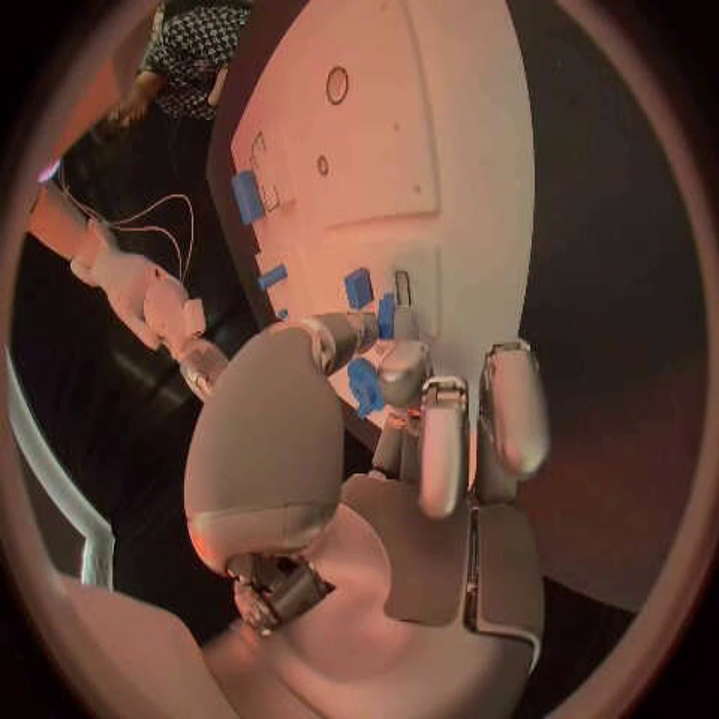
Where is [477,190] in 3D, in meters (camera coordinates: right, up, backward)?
(0.057, 0.068, -0.078)

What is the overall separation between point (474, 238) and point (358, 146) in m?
0.08

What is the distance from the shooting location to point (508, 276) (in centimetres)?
8.8

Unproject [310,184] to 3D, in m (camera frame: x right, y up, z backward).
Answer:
(-0.046, 0.123, -0.150)

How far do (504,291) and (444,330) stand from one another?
0.157 ft

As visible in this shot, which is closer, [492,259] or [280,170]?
[492,259]

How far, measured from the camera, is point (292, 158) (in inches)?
5.73

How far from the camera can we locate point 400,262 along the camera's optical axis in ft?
0.42

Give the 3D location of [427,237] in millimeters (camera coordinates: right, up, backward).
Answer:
(39, 59, -111)

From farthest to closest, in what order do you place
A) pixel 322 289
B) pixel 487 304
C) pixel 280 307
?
pixel 280 307 > pixel 322 289 > pixel 487 304

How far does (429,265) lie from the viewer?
0.12 metres

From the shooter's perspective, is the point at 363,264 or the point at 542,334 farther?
the point at 363,264

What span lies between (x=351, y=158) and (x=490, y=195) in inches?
3.51

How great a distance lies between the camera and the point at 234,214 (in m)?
0.35

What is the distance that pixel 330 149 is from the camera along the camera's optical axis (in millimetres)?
115

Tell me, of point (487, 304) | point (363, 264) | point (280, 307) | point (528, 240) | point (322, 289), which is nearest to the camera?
point (528, 240)

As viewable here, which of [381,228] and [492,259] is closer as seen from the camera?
[492,259]

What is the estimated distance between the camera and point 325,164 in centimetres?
12.5

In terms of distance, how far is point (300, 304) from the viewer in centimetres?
27.4

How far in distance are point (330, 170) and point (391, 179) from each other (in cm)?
5.6

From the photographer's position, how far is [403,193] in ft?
0.33

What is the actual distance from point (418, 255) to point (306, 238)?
0.13 metres

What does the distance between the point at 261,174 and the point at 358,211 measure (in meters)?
0.14
